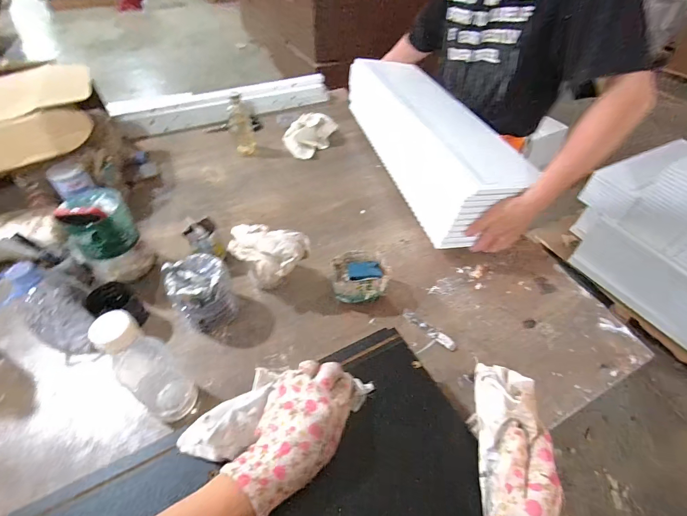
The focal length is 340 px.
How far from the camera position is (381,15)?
6.930 ft

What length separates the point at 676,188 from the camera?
130.3 cm

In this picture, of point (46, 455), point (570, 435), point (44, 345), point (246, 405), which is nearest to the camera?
point (246, 405)

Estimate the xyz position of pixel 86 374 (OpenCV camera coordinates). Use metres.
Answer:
(-0.415, 0.187, 0.554)

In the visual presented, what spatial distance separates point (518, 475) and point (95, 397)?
57.8 centimetres

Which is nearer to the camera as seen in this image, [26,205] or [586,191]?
[26,205]

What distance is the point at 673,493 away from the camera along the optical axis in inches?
49.33

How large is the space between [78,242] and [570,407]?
854mm

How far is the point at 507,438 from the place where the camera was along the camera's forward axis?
326mm

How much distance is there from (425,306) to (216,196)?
0.591 meters

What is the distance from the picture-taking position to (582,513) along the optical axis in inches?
46.10

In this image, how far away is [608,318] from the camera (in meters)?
0.643

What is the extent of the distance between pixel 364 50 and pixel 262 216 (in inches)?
76.79

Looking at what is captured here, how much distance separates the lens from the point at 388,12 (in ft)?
6.790

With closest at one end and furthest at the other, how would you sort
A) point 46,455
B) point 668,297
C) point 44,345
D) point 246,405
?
1. point 246,405
2. point 46,455
3. point 44,345
4. point 668,297

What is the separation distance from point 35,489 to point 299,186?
75.8 cm

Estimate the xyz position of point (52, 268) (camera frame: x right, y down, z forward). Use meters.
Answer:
(-0.506, 0.018, 0.598)

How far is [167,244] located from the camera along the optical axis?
2.441 ft

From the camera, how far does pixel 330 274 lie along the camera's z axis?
0.683 metres

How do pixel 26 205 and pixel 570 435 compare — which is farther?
pixel 570 435

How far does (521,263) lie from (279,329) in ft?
1.710

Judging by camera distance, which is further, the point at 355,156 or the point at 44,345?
the point at 355,156

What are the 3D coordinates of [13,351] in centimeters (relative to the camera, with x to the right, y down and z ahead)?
(-55.7, 15.8, 58.1)
